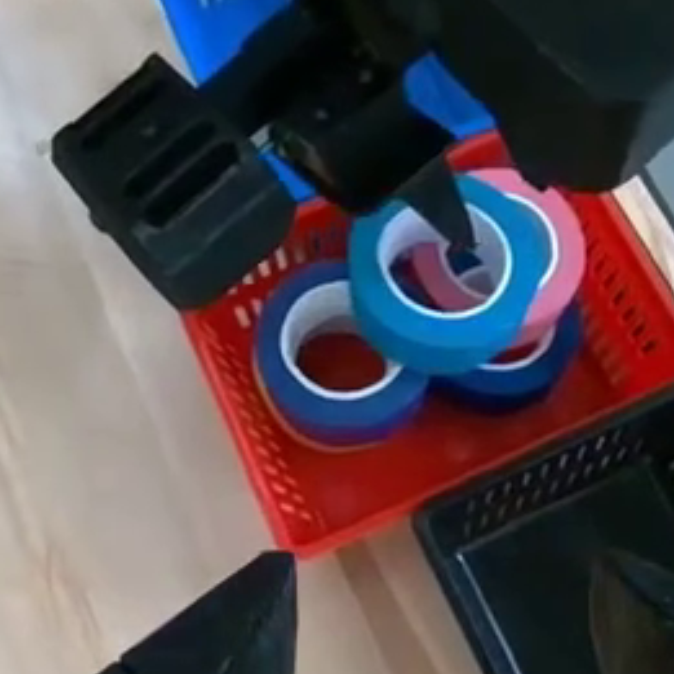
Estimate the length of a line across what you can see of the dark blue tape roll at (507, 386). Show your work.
Real size ≈ 5.1 cm
Opposite edges: (461, 404), (581, 338)
Size in the image = sqrt((581 - 461)^2 + (404 - 338)^2) = 137 px
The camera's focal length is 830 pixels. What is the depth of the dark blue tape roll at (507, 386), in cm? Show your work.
Depth = focal length * real size / size in the image = 830 * 5.1 / 137 = 30.9 cm
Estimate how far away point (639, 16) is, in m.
0.126
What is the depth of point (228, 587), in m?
0.092
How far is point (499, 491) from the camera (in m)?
0.274
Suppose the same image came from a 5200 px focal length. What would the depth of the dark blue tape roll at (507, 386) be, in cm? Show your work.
Depth = focal length * real size / size in the image = 5200 * 5.1 / 137 = 193.6 cm
